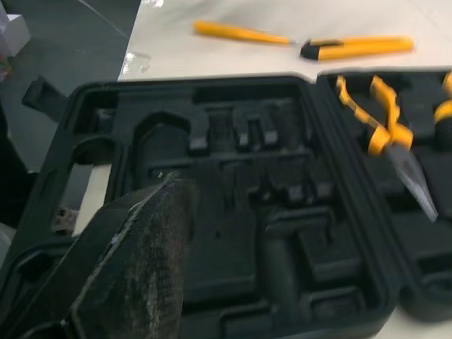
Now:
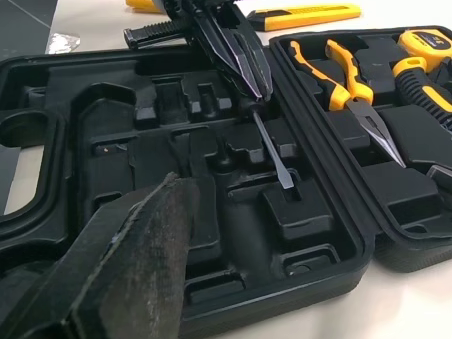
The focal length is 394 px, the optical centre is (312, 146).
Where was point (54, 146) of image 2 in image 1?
[118, 170]
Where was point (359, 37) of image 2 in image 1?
[405, 75]
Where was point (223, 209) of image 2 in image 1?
[260, 243]
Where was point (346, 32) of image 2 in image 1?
[392, 70]
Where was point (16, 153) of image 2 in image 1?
[89, 170]
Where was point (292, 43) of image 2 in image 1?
[339, 79]
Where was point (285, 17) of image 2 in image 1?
[337, 49]
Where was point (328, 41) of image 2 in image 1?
[374, 79]
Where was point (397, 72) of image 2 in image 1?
[439, 115]
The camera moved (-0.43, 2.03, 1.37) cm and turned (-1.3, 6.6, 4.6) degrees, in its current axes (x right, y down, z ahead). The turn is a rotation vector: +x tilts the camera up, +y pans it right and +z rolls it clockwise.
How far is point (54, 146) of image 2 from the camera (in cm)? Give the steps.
In image 1: (118, 170)
Lens distortion: small
With the camera's turn undone = (118, 170) rotated by (1.3, -6.6, -4.6) degrees = (61, 181)
Shift in y = 181 - 146 = 35 px
Pixels from centre = 181 - 146 = 35 px
Depth = (focal length * move down - pixels from centre * move ahead) / shift = (394 * 2.03 - 35 * 1.37) / 35 = (799.82 - 47.95) / 35 = 751.87 / 35 = 21.5 cm
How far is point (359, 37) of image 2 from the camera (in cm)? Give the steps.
In image 1: (405, 75)
Lens distortion: small
With the camera's turn undone = (405, 75) rotated by (1.3, -6.6, -4.6) degrees = (352, 62)
Shift in y = 62 - 37 = 25 px
Pixels from centre = 62 - 146 = -84 px
Depth = (focal length * move down - pixels from centre * move ahead) / shift = (394 * 2.03 - (-84) * 1.37) / 25 = (799.82 - (-115.08)) / 25 = 914.9 / 25 = 36.6 cm
